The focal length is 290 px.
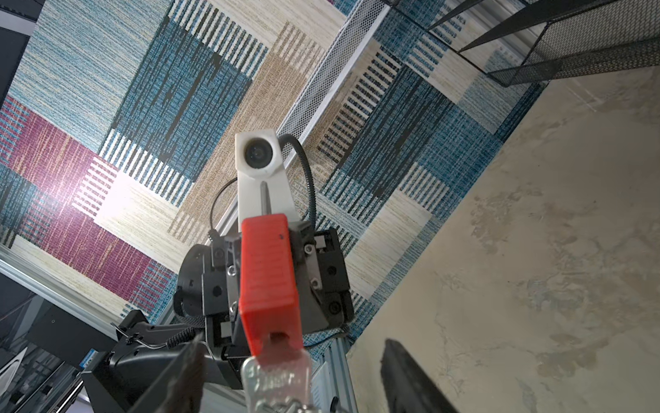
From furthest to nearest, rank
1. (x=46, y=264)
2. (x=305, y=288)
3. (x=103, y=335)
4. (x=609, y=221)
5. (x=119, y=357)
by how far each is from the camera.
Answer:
(x=103, y=335)
(x=46, y=264)
(x=609, y=221)
(x=119, y=357)
(x=305, y=288)

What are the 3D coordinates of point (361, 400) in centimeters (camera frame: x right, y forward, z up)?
(5.5, 58.8, -34.4)

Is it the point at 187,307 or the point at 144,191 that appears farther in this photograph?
the point at 144,191

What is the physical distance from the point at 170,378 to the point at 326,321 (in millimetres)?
128

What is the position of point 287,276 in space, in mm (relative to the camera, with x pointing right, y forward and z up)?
(-16, 107, -24)

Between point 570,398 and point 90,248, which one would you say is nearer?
point 570,398

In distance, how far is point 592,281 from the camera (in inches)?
14.77

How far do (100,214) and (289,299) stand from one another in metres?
0.744

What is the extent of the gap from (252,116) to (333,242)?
488 millimetres

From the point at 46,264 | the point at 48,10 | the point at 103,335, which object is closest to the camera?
the point at 48,10

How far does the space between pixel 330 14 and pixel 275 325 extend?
0.645 meters

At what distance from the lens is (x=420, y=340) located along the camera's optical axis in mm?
543

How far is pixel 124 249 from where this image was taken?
65.4 centimetres

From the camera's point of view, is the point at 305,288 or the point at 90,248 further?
the point at 90,248

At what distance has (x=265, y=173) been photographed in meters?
0.217

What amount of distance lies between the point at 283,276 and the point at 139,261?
0.725 meters

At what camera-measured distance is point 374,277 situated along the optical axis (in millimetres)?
756

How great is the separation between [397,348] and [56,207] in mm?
836

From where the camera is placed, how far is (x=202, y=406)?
1.338 ft

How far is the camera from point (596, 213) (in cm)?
41.1

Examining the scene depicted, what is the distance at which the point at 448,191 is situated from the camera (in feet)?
2.370

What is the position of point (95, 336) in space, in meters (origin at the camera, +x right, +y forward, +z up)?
(-0.651, 0.749, -0.338)

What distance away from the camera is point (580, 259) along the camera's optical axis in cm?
39.9
